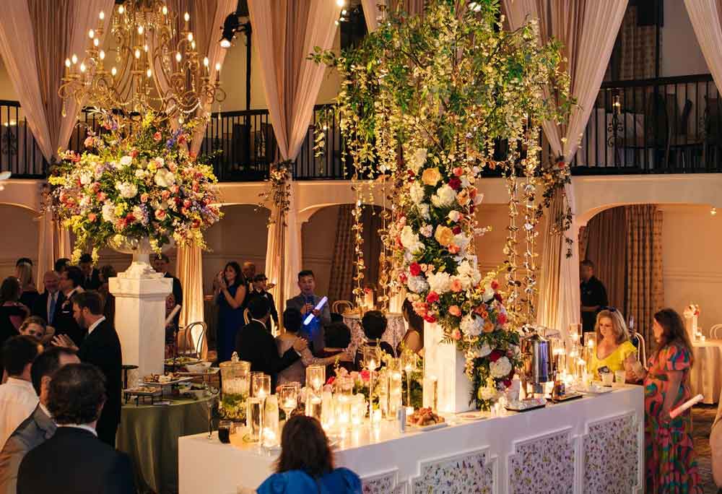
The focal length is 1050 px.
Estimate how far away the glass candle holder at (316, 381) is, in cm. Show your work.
Edges: (314, 364), (314, 393)
Physical size ≈ 14.8 cm
Size in pixels = 393 − 364 = 29 px
Distance from the camera = focal length × physical size / size in pixels = 1050 × 14.8 / 29 = 535.9 cm
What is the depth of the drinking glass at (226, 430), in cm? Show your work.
Edges: (226, 420), (226, 444)
Physical size ≈ 11.4 cm
Size in pixels = 444 − 420 = 24 px
Distance from the camera = focal length × physical size / size in pixels = 1050 × 11.4 / 24 = 498.8 cm
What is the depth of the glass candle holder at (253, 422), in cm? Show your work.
Edges: (254, 397), (253, 442)
Physical size ≈ 21.7 cm
Size in pixels = √((254 − 253)² + (442 − 397)²) = 45 px
Distance from the camera = focal length × physical size / size in pixels = 1050 × 21.7 / 45 = 506.3 cm
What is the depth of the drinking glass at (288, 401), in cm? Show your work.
Edges: (288, 384), (286, 420)
Physical size ≈ 17.5 cm
Size in pixels = √((288 − 286)² + (420 − 384)²) = 36 px
Distance from the camera = focal length × physical size / size in pixels = 1050 × 17.5 / 36 = 510.4 cm
